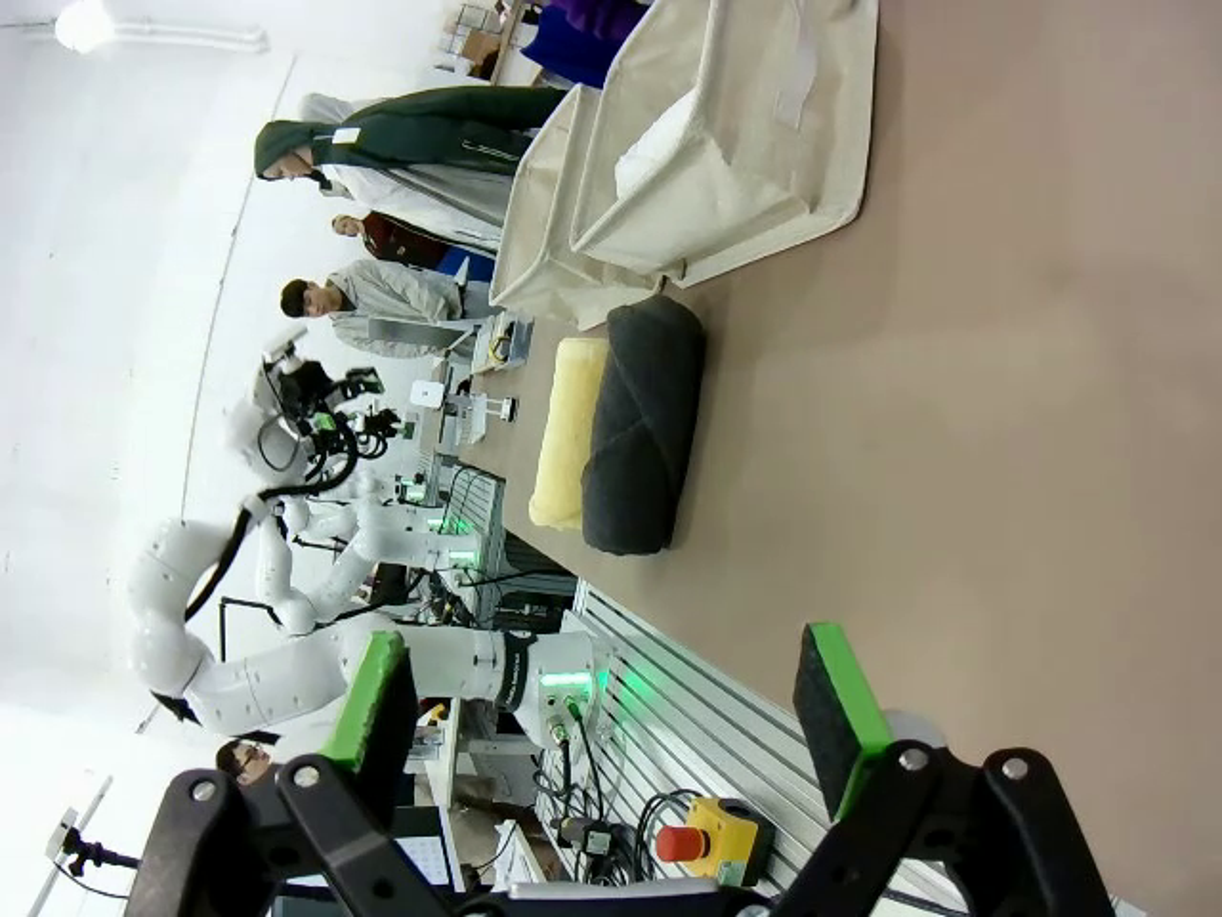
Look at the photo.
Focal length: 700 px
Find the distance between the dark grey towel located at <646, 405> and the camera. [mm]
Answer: 563 millimetres
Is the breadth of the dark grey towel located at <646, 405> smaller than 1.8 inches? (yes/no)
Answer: no
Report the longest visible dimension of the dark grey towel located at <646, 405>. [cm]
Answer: 21.7 centimetres
